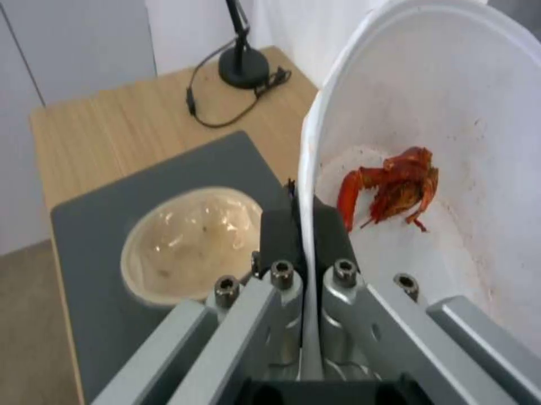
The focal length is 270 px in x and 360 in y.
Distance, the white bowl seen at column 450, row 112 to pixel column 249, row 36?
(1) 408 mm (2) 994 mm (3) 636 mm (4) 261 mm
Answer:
(2)
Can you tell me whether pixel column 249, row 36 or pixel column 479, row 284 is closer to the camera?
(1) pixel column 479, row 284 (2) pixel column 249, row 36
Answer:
(1)
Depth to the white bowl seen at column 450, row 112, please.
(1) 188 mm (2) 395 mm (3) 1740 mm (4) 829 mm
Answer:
(1)
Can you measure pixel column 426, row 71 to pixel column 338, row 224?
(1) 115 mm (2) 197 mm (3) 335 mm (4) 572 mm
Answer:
(1)
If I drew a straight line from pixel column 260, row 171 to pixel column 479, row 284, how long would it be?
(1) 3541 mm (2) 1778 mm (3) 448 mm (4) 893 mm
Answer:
(3)
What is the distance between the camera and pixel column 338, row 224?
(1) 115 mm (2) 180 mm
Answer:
(1)
